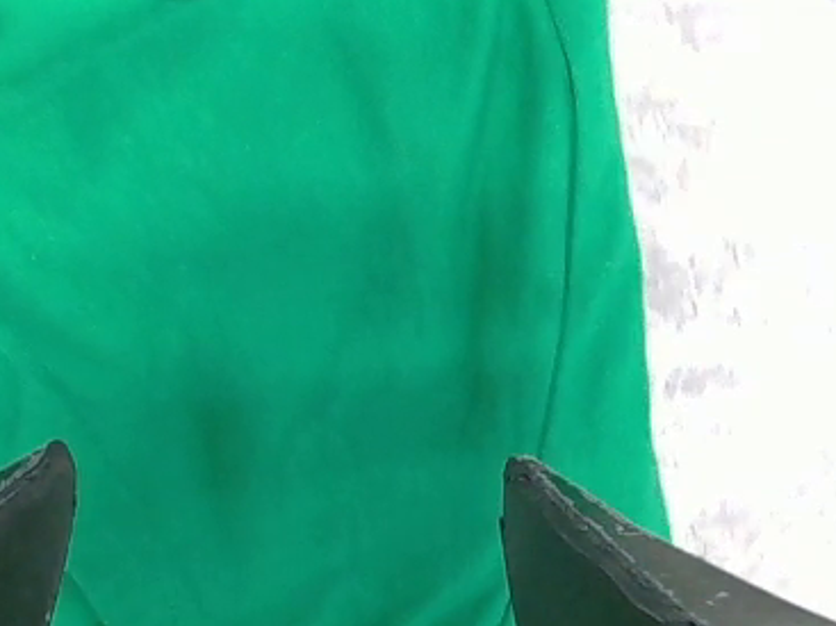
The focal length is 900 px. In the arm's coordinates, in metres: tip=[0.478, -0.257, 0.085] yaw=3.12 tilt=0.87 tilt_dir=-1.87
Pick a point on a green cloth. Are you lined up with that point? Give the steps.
Green cloth: pixel (240, 203)
Where the gripper would land if it went straight down: (213, 429)
Gap right in the image ≈ 0.005 m
Gap up in the image ≈ 0.052 m
Image right, in the arm's axes = (cos(yaw), sin(yaw)) = (cos(3.12), sin(3.12)) = (-1.000, 0.022)
Image up, in the arm's axes = (-sin(yaw), cos(yaw)) = (-0.022, -1.000)
Move = gap right * image right + gap up * image up = 0.005 * (-1.000, 0.022) + 0.052 * (-0.022, -1.000) = (-0.006, -0.052) m
New position = tip + move = (0.478, -0.257) + (-0.006, -0.052) = (0.472, -0.309) m
Distance to move = sqrt((-0.006)^2 + (-0.052)^2) = 0.052 m
Lined up (within 0.02 m)? 0.052 >= 0.02, so no
